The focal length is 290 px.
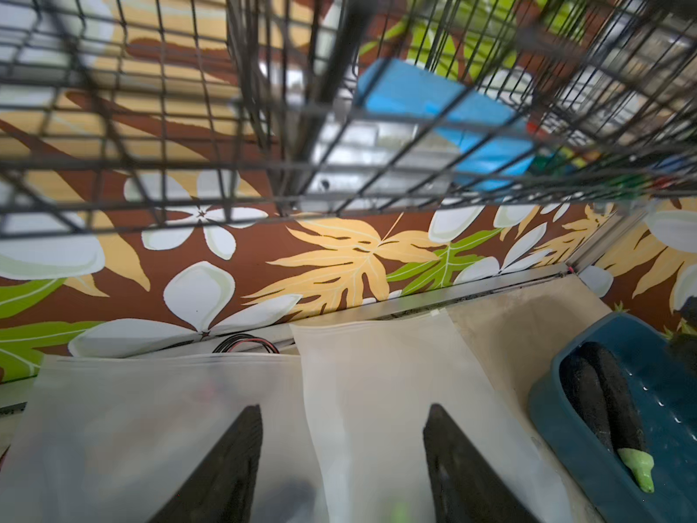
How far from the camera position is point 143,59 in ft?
0.524

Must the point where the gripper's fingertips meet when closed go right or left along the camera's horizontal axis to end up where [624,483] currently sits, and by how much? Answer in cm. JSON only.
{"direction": "right", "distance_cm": 24.6}

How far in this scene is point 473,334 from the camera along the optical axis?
42.1cm

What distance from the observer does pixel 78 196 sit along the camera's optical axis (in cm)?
18.7

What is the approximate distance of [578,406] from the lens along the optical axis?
35.2cm

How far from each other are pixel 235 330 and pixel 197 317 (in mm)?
52

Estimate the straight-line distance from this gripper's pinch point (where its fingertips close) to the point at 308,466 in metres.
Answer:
0.191

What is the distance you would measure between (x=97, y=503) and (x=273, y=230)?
21.8 centimetres

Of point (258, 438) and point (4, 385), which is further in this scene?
point (4, 385)

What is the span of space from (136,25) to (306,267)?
0.738 ft

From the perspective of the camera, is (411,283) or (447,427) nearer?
(447,427)

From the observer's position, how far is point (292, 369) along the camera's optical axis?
0.981 feet

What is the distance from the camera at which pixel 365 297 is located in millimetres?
427

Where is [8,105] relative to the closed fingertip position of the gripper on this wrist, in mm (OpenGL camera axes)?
(-166, 120, -45)

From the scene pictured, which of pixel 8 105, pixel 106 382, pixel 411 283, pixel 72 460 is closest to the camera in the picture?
pixel 8 105

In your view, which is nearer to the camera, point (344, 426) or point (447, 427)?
point (447, 427)

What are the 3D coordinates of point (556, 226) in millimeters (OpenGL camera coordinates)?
(353, 56, -499)

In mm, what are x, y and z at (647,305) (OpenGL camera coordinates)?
(562, -78, -555)

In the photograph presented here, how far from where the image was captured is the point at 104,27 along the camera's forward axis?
5.84 inches

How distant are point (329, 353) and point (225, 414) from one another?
0.113m

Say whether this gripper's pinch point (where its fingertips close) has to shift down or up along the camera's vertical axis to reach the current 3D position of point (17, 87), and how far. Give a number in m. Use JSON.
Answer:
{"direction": "up", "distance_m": 0.129}

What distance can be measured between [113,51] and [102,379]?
0.232m

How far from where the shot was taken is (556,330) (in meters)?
0.469

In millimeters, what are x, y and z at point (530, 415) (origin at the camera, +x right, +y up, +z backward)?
(216, -171, -350)

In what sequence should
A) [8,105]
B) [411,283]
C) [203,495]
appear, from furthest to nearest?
[411,283] → [8,105] → [203,495]

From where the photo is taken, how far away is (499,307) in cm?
47.1

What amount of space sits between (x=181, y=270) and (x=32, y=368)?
0.171 meters
